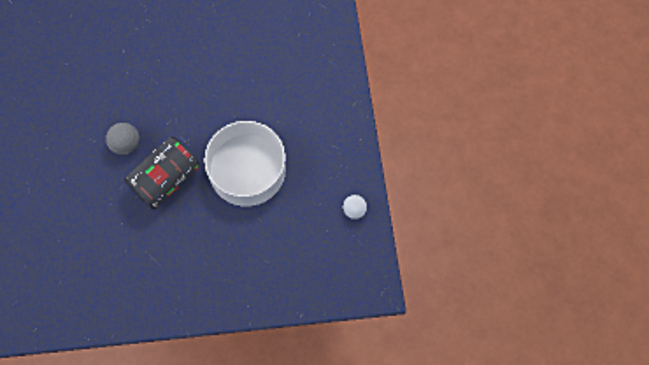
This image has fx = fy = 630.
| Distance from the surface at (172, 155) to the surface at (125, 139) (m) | 0.10 |
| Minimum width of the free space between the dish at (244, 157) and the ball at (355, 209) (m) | 0.11 |
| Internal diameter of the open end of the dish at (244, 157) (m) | 0.13 |
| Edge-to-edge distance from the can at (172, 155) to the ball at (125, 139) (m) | 0.04 |
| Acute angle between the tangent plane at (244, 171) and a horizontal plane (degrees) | 0 |
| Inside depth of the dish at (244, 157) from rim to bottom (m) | 0.06 |
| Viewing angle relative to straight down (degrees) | 18 |
